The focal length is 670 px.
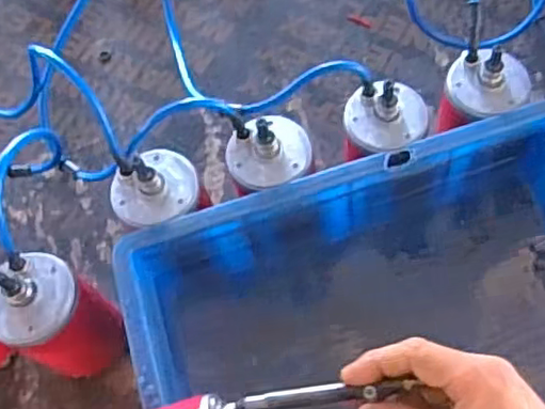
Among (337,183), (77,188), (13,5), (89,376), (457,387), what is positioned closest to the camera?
(457,387)

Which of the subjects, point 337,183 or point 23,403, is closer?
point 337,183

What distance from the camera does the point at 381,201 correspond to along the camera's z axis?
0.599m

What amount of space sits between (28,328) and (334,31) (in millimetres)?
472

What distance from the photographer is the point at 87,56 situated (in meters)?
0.803

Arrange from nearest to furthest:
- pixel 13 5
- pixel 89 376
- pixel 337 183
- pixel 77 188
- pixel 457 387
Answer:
pixel 457 387
pixel 337 183
pixel 89 376
pixel 77 188
pixel 13 5

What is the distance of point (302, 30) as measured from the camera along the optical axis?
2.604ft

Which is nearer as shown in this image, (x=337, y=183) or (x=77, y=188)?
(x=337, y=183)

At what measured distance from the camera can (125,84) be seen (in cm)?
78.6

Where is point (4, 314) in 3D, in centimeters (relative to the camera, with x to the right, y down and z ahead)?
(-20.5, 8.5, 54.0)

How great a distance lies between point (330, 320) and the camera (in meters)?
0.719

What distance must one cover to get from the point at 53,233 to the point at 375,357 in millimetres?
443

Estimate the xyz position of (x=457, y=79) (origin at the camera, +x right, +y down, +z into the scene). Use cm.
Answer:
(16.5, -11.2, 58.2)

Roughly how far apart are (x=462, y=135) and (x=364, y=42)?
0.862ft

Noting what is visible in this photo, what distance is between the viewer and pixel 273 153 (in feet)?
1.828

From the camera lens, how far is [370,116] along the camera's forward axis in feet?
1.880

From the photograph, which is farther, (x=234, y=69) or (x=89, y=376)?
(x=234, y=69)

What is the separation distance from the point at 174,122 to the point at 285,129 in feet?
0.698

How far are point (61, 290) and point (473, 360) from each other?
326 millimetres

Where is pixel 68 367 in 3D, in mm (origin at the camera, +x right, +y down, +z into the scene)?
(-183, 148, 630)

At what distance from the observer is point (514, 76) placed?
22.53 inches

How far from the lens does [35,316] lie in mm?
536

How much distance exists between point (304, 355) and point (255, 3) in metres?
0.419
